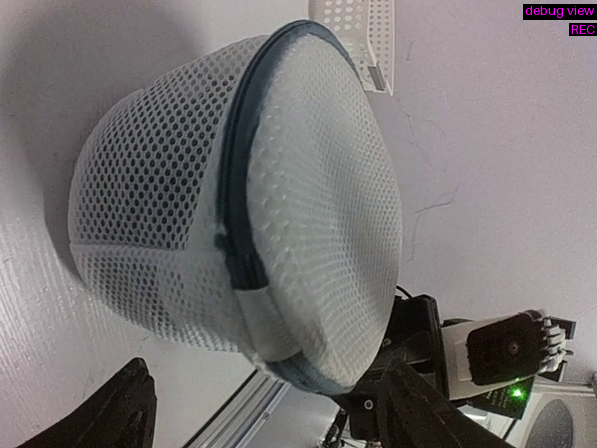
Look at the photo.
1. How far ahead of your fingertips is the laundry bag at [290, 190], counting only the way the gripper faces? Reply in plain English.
3.4 centimetres from the fingertips.
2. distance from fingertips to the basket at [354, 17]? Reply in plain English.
Roughly 44.1 centimetres.
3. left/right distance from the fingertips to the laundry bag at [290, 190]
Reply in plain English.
Should be 0.7 centimetres to the right.
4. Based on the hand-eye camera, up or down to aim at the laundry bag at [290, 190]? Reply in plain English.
Head up to aim at the laundry bag at [290, 190].
